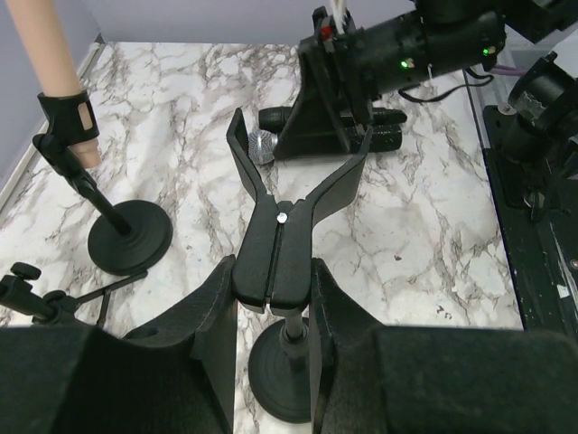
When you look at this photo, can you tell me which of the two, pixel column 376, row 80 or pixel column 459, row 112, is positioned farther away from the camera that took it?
Pixel column 459, row 112 is the farther one.
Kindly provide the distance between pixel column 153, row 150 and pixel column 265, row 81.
Around 23.8 centimeters, point to point.
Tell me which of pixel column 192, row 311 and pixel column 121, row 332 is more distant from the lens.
Pixel column 121, row 332 is the more distant one.
